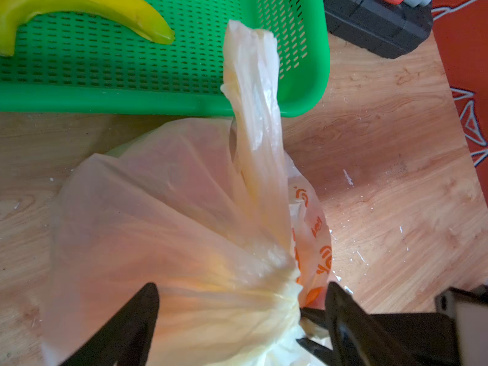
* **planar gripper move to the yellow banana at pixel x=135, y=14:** 10 cm to the left / 13 cm up
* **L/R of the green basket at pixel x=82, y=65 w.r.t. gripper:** left
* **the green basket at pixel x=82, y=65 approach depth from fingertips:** 18 cm
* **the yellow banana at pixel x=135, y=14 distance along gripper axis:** 20 cm
